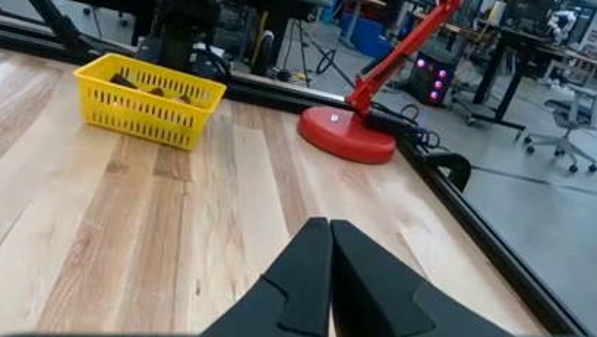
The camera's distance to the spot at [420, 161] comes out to 69.2 cm.
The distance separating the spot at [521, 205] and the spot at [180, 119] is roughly 310.6 cm.
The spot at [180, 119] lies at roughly 51.7 cm from the camera.
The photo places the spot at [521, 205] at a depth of 316.2 cm.
